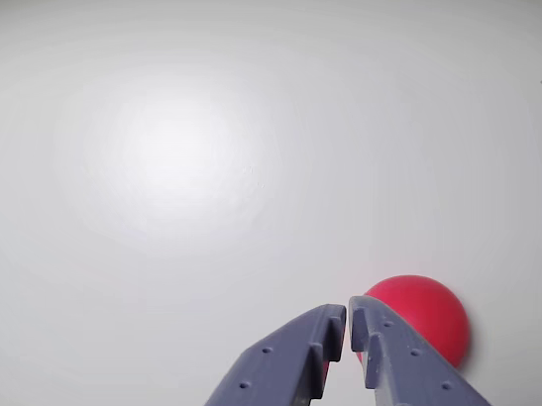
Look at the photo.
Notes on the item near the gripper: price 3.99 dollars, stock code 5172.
Question: In this picture, how far from the camera is the ball near (424, 313)? Use inches.
Answer: 9.7 in

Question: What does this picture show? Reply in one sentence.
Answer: A gripper with two grey fingers is over a plain whitish surface, with a round red object beside and partly behind its fingers.

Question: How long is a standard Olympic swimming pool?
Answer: A standard Olympic swimming pool is 50 metres long.

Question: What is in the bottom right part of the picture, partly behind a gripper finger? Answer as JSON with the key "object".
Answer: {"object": "round red object, like a ball"}

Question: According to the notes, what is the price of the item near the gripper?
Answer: The price is 3.99 dollars.

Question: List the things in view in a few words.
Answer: Gripper fingers, round red object, whitish surface

